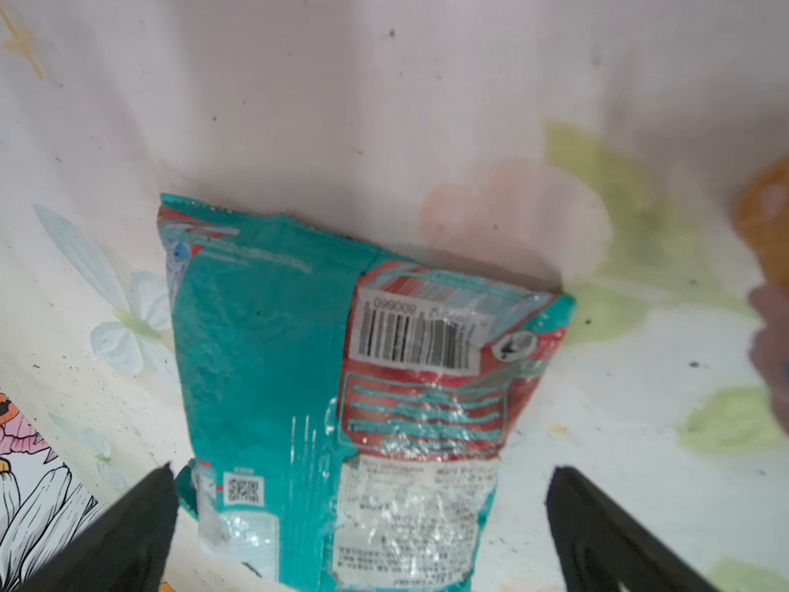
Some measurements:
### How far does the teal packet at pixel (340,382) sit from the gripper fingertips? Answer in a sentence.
Measured at the fingertips, my distance to the teal packet at pixel (340,382) is 2.5 cm.

